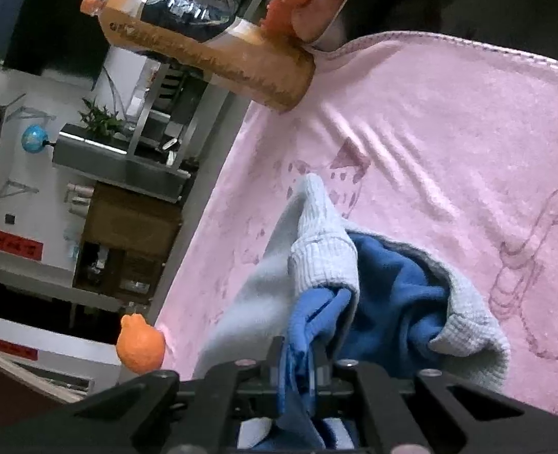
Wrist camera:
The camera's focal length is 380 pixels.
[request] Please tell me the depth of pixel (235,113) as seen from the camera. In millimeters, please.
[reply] 2123
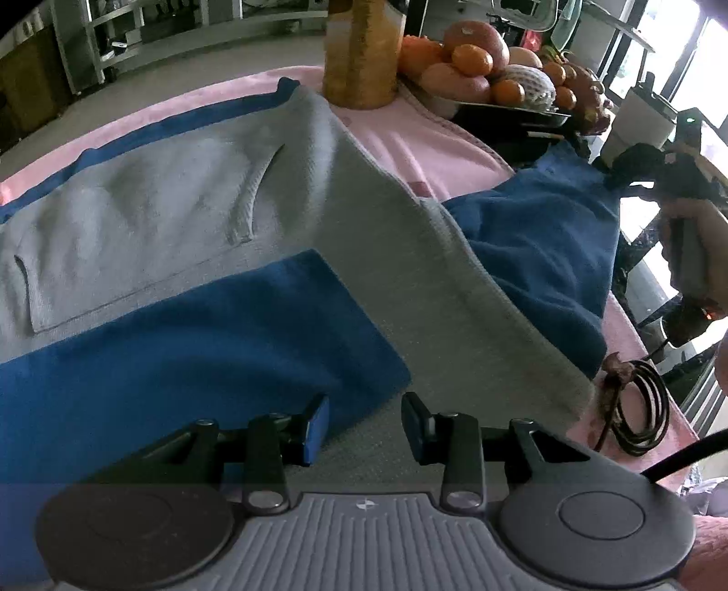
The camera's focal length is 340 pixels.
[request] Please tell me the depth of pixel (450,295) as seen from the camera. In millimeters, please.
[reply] 201
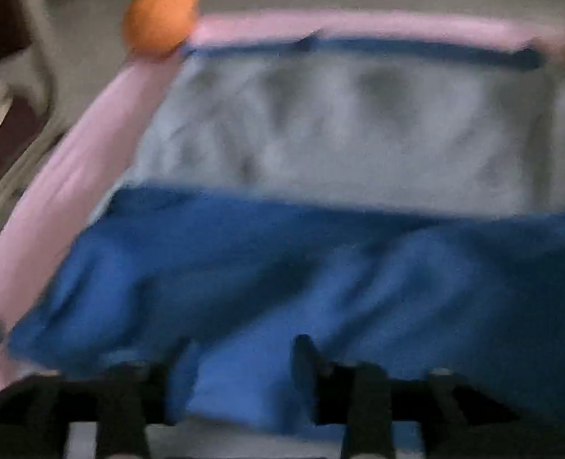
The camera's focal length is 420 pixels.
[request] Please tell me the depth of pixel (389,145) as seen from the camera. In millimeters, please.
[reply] 348
